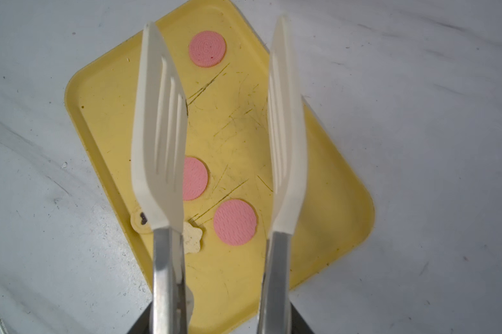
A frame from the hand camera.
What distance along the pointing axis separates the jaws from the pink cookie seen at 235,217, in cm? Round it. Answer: 12
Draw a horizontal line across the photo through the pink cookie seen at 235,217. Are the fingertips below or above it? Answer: below
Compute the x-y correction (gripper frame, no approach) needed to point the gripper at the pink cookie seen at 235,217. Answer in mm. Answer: right: 14, down: 35
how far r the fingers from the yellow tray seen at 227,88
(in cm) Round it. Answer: 21
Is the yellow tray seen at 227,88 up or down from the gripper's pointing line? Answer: up
